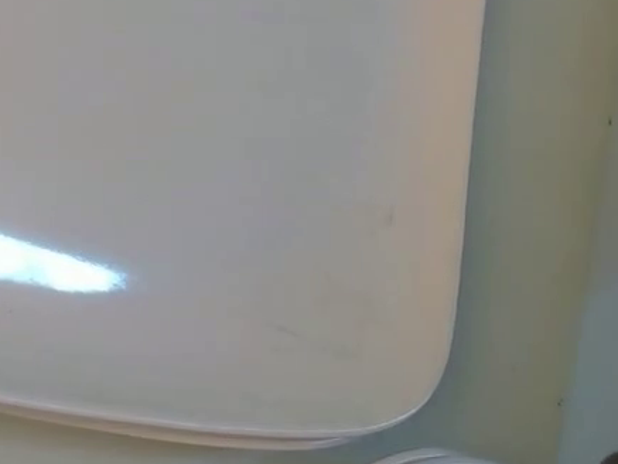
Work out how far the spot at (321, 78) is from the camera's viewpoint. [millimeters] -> 361mm.
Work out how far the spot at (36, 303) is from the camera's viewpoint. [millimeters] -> 305mm.
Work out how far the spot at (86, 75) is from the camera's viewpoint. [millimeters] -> 323mm.
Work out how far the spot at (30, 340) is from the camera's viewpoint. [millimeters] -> 300mm.
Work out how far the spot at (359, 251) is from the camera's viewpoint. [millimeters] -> 355mm.
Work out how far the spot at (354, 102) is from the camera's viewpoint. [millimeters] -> 365mm.
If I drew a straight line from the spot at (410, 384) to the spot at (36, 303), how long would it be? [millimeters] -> 103mm.
